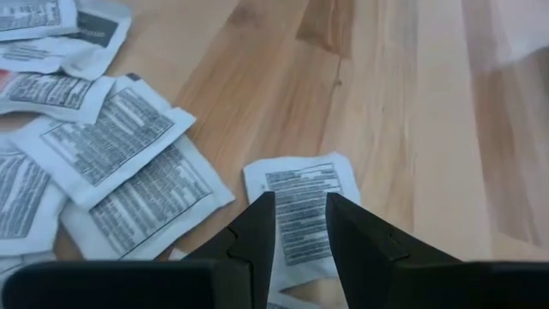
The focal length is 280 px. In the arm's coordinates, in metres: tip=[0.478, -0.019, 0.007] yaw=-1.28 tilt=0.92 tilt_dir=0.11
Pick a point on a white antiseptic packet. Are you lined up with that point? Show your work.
White antiseptic packet: pixel (33, 18)
Where the gripper would land if lowered vertically: (292, 212)
Offset right in the picture ≈ -0.129 m
Offset up in the picture ≈ 0.084 m
Picture right, in the arm's axes = (cos(yaw), sin(yaw)) = (cos(-1.28), sin(-1.28)) = (0.287, -0.958)
Picture up, in the arm's axes = (-sin(yaw), cos(yaw)) = (0.958, 0.287)
Move = offset right × picture right + offset up × picture up = -0.129 × (0.287, -0.958) + 0.084 × (0.958, 0.287) = (0.043, 0.148) m
Goal = tip + move = (0.478, -0.019) + (0.043, 0.148) = (0.521, 0.129) m
Distance to move = √(0.043² + 0.148²) = 0.154 m
Lined up (within 0.02 m)? 0.154 ≥ 0.02, so no
